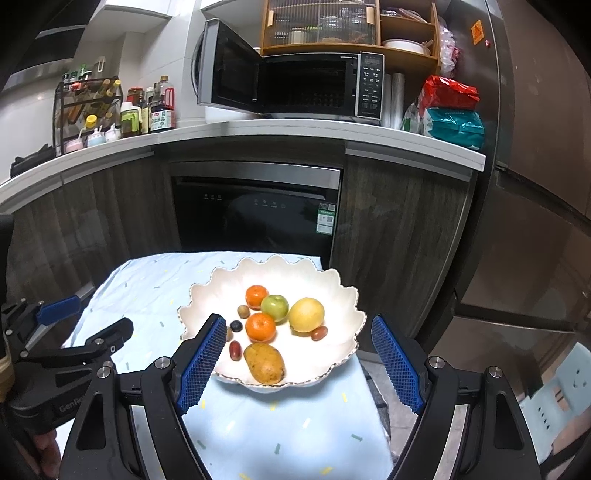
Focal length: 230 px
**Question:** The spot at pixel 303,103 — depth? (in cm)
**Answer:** 66.4 centimeters

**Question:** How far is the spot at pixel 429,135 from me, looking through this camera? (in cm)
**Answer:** 43.7 centimeters

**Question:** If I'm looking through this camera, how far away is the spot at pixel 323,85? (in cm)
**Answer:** 69.3 centimeters

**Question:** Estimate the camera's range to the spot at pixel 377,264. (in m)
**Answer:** 0.592 meters

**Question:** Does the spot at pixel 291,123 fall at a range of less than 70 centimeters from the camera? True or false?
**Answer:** true

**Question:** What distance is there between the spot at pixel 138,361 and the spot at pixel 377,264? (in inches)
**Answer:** 23.3 inches

